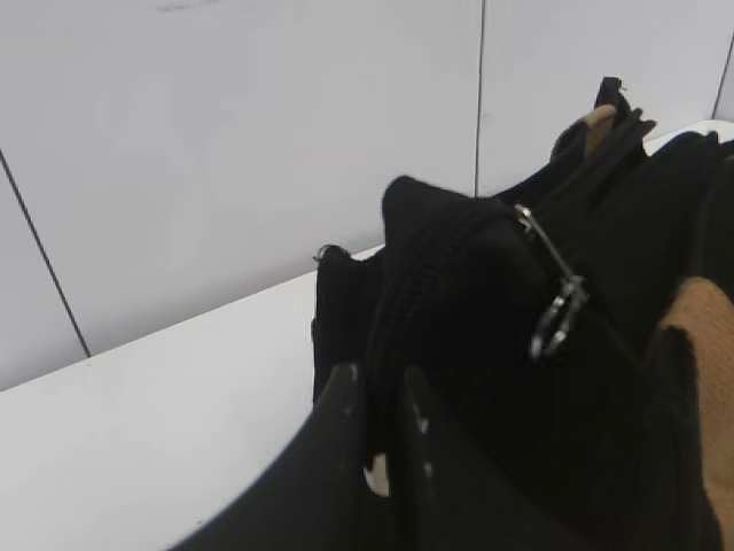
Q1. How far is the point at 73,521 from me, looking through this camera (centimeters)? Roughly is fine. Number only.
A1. 31

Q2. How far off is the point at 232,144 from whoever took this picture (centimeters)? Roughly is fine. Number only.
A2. 41

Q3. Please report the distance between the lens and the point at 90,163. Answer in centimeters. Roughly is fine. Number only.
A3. 37

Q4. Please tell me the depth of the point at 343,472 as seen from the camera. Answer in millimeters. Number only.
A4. 78

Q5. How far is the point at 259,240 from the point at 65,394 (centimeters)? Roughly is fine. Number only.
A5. 18

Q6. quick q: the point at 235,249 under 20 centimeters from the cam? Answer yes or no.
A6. no

